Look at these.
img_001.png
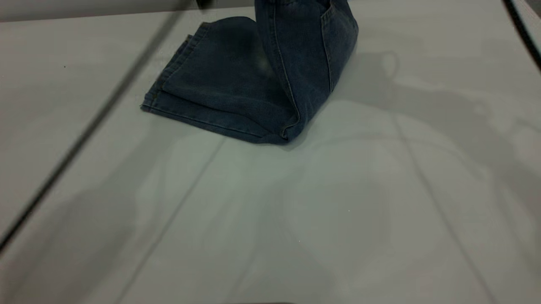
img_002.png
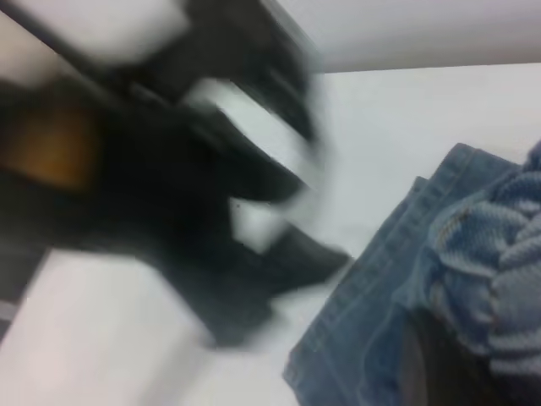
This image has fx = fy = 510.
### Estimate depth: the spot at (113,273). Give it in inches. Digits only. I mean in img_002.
25.3

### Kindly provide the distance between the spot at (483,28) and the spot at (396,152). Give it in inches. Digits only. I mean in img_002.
5.2

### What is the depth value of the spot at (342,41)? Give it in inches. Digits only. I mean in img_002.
21.3

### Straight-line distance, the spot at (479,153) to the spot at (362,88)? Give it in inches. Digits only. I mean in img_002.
6.3

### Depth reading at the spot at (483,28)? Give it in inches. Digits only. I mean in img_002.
17.3

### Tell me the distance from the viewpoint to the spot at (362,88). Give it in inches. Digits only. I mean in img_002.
19.3

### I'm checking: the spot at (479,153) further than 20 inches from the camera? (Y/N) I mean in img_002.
N

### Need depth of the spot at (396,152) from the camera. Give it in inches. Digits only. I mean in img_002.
16.7

